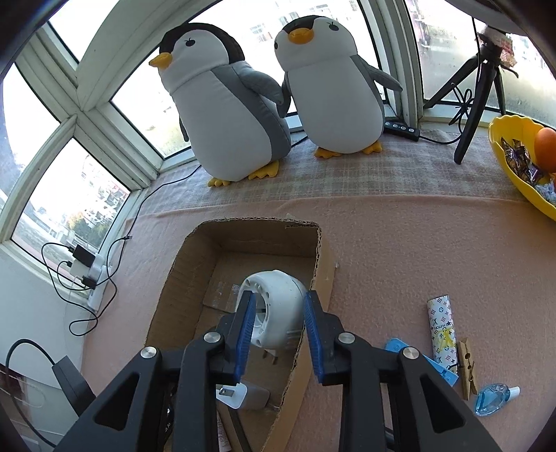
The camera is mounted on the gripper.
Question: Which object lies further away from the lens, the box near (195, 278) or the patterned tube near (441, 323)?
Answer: The box

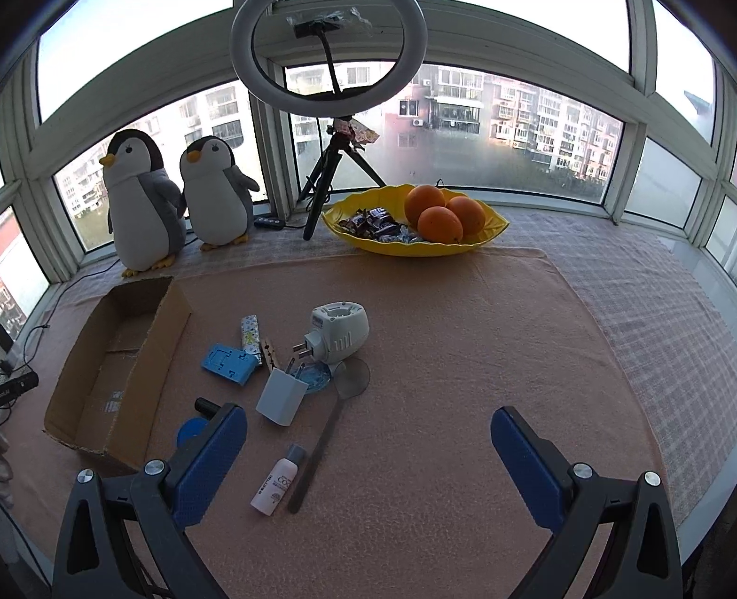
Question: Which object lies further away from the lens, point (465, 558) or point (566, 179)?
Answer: Point (566, 179)

